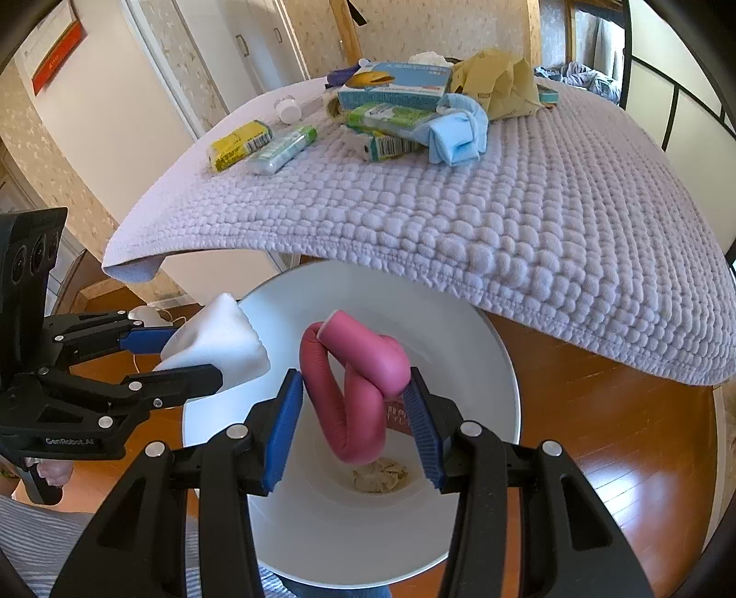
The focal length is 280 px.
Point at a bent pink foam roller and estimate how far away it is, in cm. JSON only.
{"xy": [374, 360], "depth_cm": 10.2}
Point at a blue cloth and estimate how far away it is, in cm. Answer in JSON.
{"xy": [456, 138], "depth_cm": 15.3}
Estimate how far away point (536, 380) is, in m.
0.78
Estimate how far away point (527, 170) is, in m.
0.16
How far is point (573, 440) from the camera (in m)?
0.64
